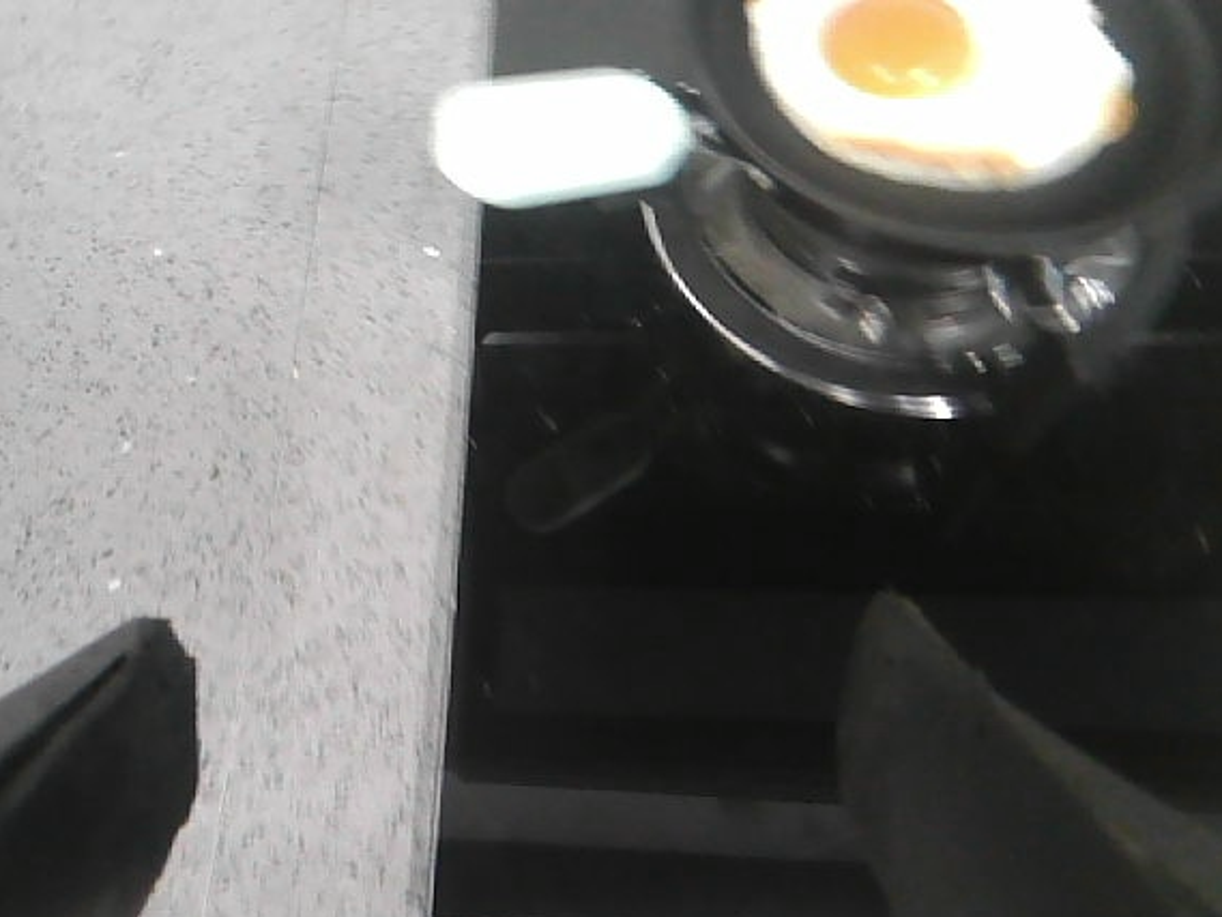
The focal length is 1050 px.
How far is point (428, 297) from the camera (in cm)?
36.6
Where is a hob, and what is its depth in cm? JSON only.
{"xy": [664, 688], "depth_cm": 30.3}
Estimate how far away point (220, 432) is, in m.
0.345
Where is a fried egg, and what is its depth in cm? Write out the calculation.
Location: (930, 76)
Edge pixels: (774, 95), (1130, 95)
Span in pixels = 1130 - 774 = 356 px
Physical span ≈ 10.0 cm
Depth = focal length * physical span / span in pixels = 1050 * 10.0 / 356 = 29.5 cm
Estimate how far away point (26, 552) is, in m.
0.330
